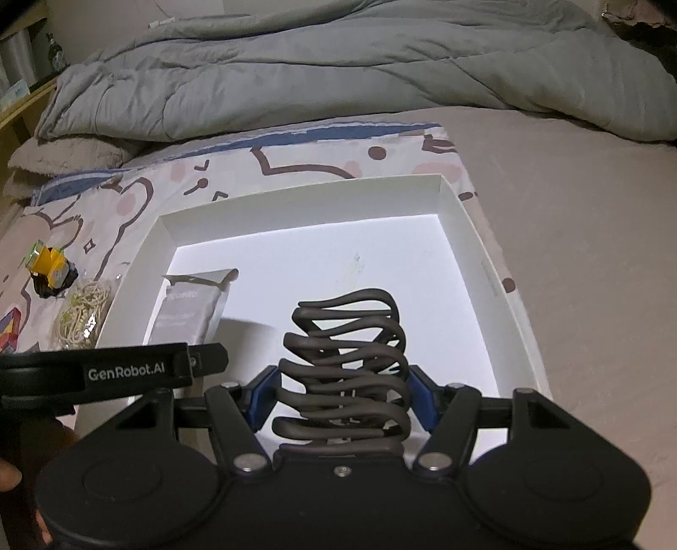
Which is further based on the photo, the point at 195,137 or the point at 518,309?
the point at 195,137

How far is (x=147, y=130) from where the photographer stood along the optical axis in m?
0.527

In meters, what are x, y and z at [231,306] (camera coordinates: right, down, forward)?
(-0.104, 0.012, 0.275)

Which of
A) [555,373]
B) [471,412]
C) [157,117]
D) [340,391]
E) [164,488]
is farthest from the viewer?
[157,117]

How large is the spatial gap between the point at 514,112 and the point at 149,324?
741mm

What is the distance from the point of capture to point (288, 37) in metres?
0.524

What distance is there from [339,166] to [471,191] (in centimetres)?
17.3

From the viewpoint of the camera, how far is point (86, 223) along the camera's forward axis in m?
0.409

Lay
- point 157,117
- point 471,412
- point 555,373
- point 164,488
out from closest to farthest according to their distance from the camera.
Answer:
point 164,488, point 471,412, point 555,373, point 157,117

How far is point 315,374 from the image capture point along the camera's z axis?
12.5cm

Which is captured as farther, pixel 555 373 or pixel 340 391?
pixel 555 373

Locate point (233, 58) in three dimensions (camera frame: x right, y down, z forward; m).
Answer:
(-0.257, -0.538, 0.537)

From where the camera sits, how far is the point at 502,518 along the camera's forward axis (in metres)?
0.037

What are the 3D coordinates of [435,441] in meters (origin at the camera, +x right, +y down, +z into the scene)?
(0.020, 0.033, 0.063)

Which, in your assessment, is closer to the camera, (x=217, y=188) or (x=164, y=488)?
(x=164, y=488)

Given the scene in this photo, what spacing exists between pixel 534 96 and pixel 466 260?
53.4 centimetres

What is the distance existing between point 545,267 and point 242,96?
0.599 meters

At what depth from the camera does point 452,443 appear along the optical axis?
0.061m

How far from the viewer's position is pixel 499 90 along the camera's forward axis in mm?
495

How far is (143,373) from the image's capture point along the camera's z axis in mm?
95

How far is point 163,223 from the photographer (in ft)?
1.018

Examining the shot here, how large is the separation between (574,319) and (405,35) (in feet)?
1.960

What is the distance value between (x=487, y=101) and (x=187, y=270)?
0.636 m
